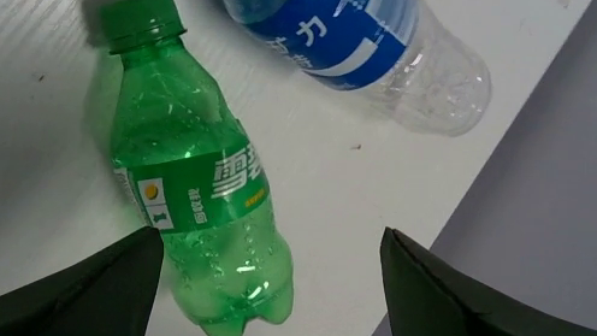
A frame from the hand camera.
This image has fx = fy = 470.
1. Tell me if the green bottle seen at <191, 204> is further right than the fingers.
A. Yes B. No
B. No
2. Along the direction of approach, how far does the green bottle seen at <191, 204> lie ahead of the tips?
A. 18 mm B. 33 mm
B. 33 mm
